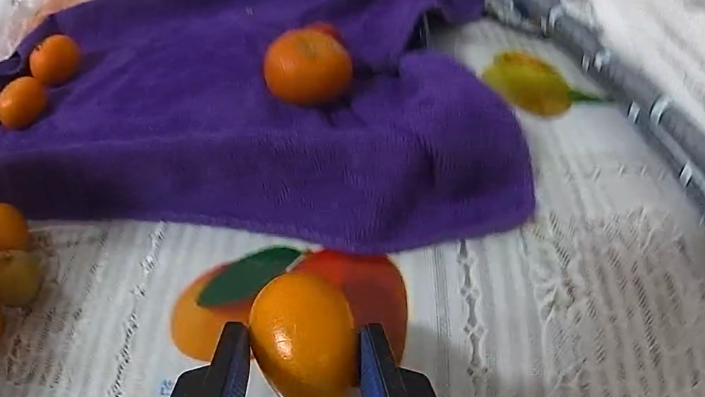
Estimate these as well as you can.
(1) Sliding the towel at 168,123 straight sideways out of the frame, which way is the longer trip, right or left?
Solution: right
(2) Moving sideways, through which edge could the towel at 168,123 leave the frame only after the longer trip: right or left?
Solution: right
